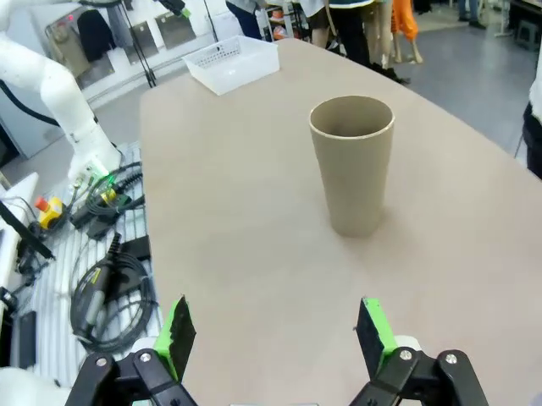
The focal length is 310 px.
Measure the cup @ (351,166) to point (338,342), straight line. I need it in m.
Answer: Roughly 0.180 m in a straight line.
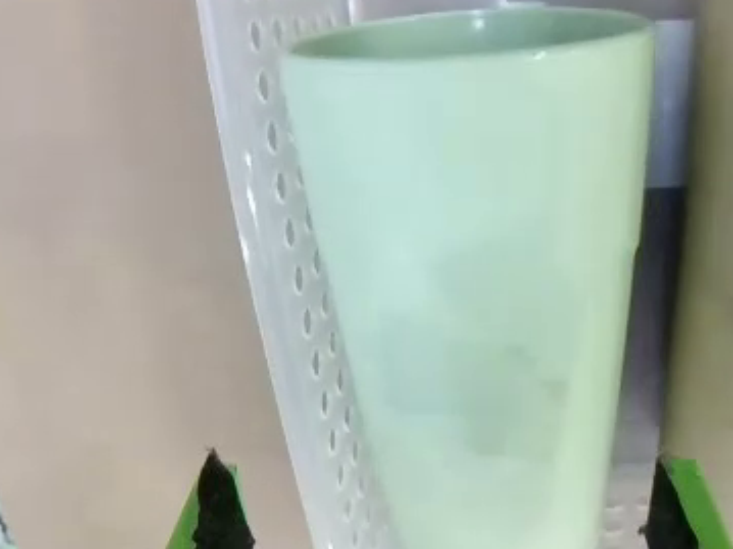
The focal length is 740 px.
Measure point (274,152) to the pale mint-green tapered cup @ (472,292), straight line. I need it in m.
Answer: Roughly 0.061 m in a straight line.
